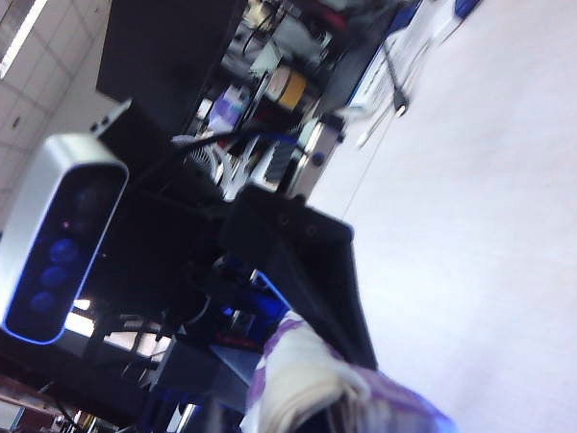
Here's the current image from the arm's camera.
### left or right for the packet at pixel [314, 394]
right

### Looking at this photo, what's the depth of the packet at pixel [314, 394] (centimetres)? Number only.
8.8

